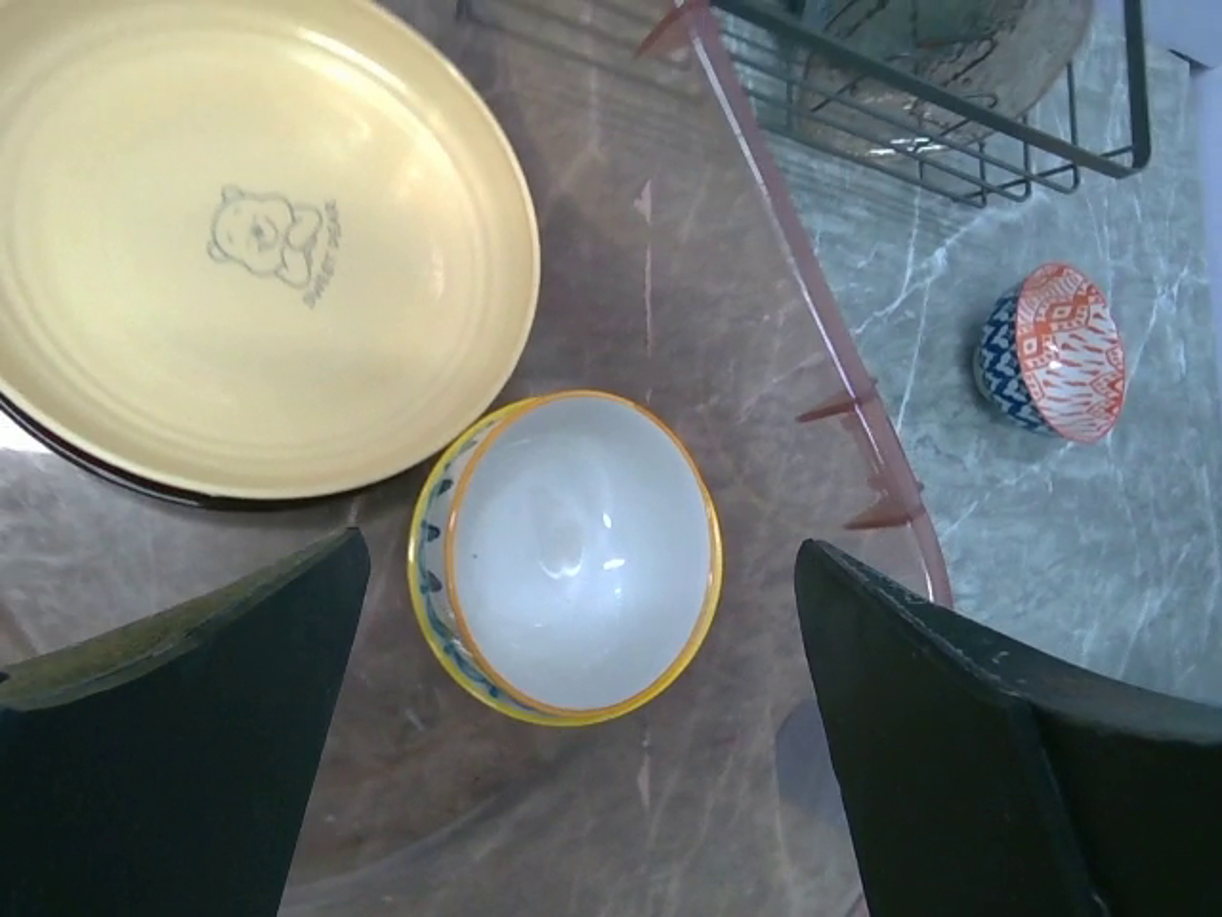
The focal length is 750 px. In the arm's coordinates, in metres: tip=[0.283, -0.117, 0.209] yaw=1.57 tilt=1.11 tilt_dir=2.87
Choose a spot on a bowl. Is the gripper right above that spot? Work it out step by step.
Bowl: pixel (1051, 354)
Spot straight below the gripper: (444, 562)
Error right in the image: about 0.404 m
Error up in the image: about 0.146 m
Image right, in the arm's axes = (cos(yaw), sin(yaw)) = (cos(1.57), sin(1.57)) = (0.001, 1.000)
Image up, in the arm's axes = (-sin(yaw), cos(yaw)) = (-1.000, 0.001)
Move = error right * image right + error up * image up = 0.404 * (0.001, 1.000) + 0.146 * (-1.000, 0.001) = (-0.146, 0.404) m
New position = tip + move = (0.283, -0.117) + (-0.146, 0.404) = (0.137, 0.287) m
Distance to move = sqrt((-0.146)^2 + 0.404^2) = 0.430 m
Lined up (within 0.02 m)? 0.430 >= 0.02, so no
